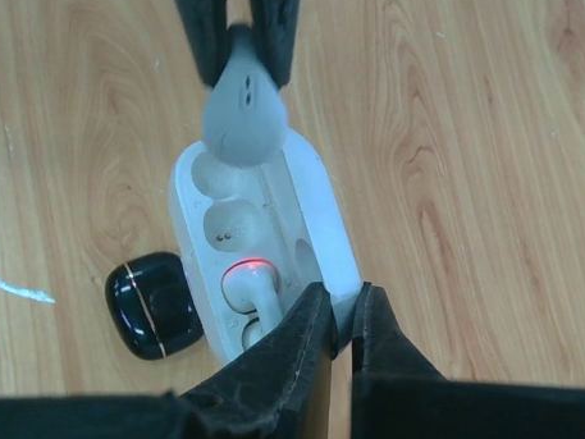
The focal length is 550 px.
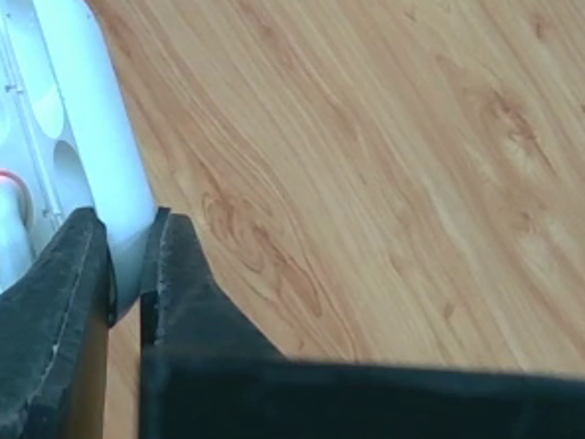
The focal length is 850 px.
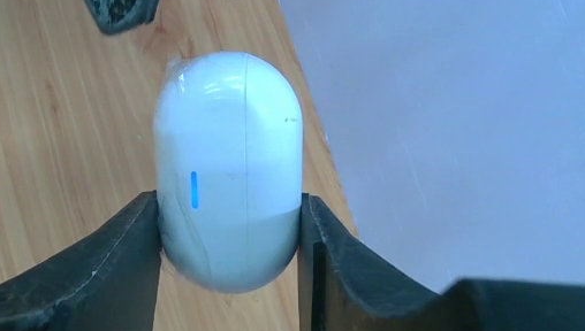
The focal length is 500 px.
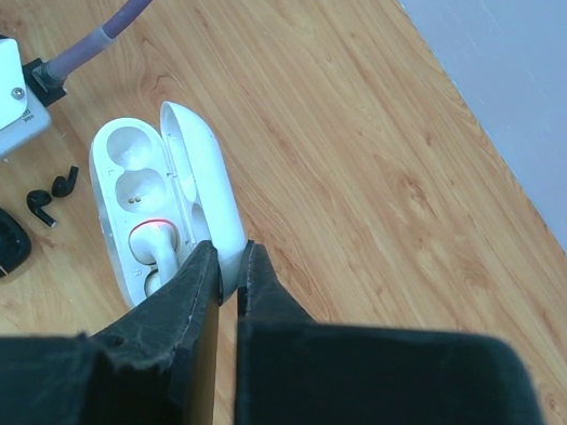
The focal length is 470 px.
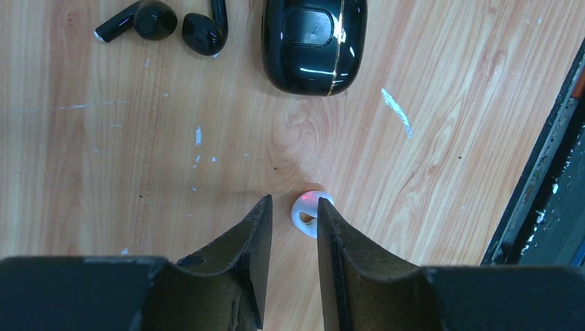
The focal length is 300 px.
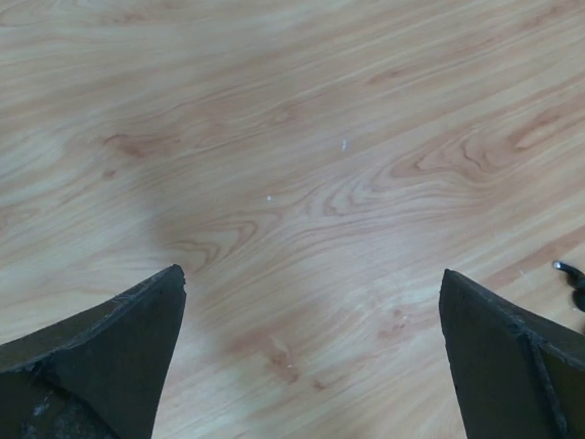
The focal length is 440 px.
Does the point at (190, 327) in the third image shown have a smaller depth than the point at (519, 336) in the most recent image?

no

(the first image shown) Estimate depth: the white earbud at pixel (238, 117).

106 mm

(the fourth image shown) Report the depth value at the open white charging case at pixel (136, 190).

147 mm

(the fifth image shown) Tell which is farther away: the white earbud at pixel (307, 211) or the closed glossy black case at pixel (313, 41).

the white earbud

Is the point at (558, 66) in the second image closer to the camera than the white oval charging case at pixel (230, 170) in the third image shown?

no

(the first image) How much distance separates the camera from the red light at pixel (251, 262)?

148 mm

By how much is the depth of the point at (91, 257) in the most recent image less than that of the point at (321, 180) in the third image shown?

210 mm

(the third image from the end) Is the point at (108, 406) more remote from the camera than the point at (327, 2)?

no

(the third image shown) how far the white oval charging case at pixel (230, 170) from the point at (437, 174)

347 mm

